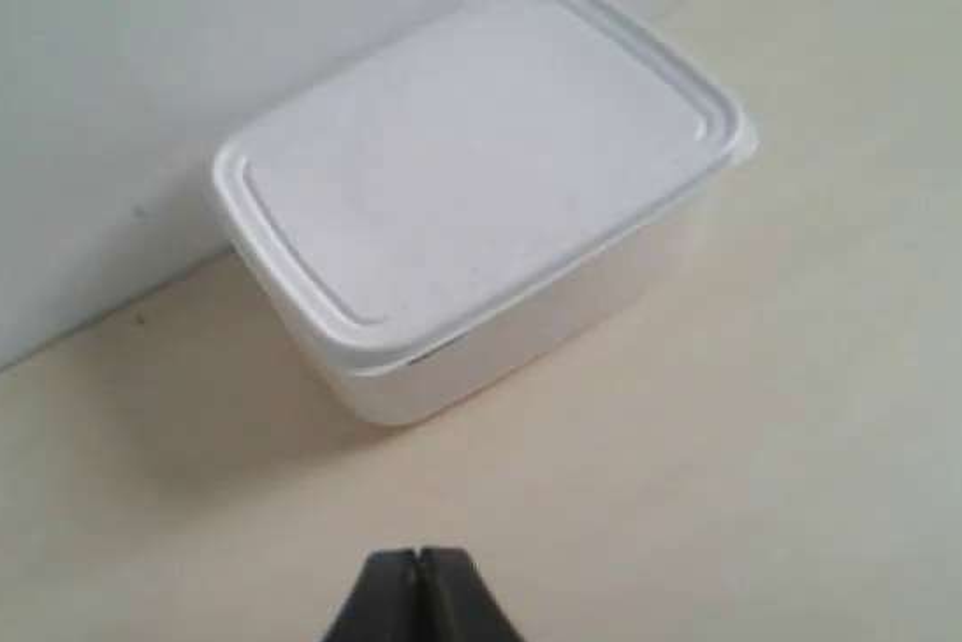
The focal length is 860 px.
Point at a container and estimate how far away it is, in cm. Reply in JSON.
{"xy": [482, 175], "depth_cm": 33.1}
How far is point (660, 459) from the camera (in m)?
0.332
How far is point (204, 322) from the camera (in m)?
0.390
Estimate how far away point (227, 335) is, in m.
0.386
